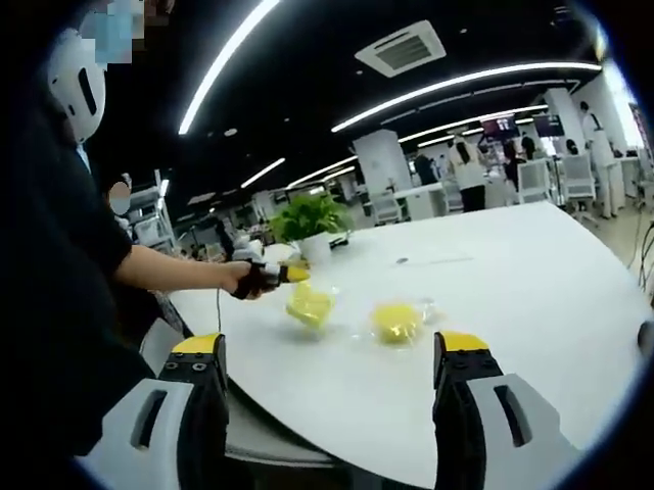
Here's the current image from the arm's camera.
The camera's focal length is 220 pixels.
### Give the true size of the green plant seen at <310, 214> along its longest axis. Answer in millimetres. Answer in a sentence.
End to end, the green plant seen at <310, 214> spans about 367 millimetres.

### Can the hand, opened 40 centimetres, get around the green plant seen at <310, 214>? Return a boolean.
true

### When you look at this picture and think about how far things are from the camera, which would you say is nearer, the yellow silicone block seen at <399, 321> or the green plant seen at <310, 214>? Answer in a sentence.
Of the yellow silicone block seen at <399, 321> and the green plant seen at <310, 214>, the one in front from the camera's view is the yellow silicone block.

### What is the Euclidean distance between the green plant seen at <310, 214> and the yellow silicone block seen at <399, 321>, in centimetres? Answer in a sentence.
The Euclidean distance from the green plant seen at <310, 214> to the yellow silicone block seen at <399, 321> measures 68.2 centimetres.

